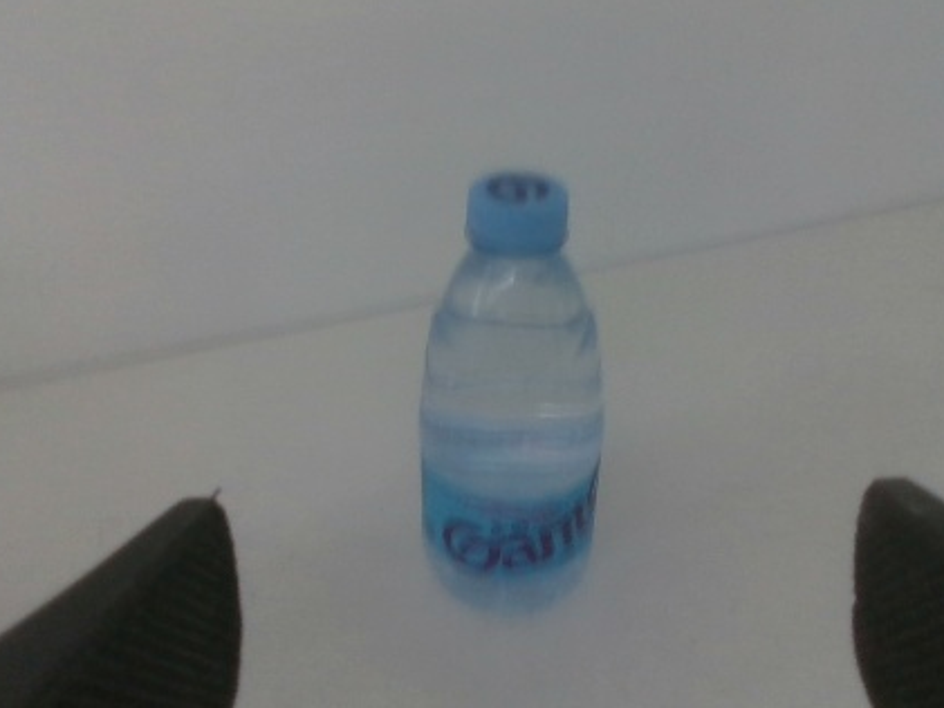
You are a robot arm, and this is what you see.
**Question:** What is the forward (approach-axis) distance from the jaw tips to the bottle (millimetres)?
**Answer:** About 198 mm

